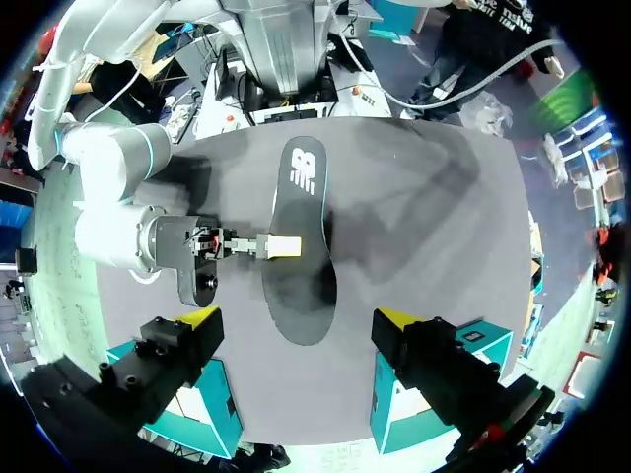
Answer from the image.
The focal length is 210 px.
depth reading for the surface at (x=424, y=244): 0.453 m
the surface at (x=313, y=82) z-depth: 0.703 m
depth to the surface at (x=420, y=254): 0.451 m
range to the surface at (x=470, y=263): 0.443 m
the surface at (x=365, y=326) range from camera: 0.443 m
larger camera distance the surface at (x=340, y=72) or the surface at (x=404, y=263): the surface at (x=340, y=72)
